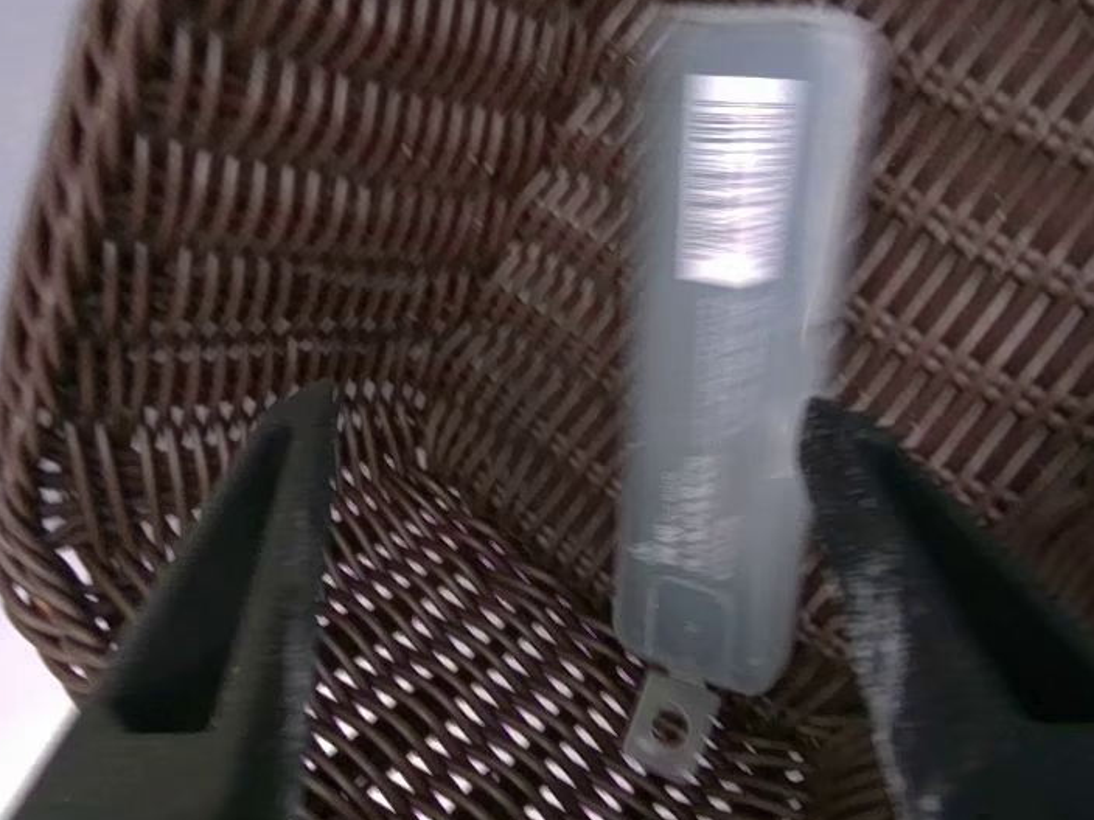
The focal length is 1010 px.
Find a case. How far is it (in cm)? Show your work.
Pixel: (737, 347)
Edge pixels: (685, 777), (768, 8)
Size in the image = sqrt((768 - 685)**2 + (777 - 8)**2) = 773 px
True size ~ 14.8 cm
Distance = focal length * true size / size in the image = 1010 * 14.8 / 773 = 19.3 cm
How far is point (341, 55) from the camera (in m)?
0.177
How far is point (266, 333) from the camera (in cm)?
21.2
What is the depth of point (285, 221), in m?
0.193
